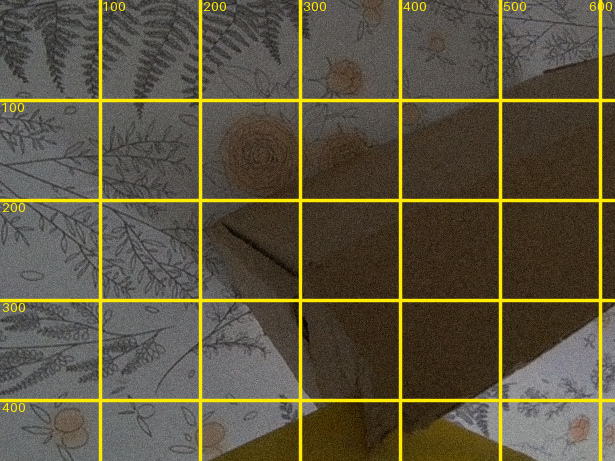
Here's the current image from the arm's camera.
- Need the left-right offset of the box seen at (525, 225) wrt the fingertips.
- Roughly 2.7 centimetres right for the box seen at (525, 225).
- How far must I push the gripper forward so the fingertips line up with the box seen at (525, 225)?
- 1.1 centimetres or so.
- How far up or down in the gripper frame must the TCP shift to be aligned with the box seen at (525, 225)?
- Offset is 3.5 centimetres up.
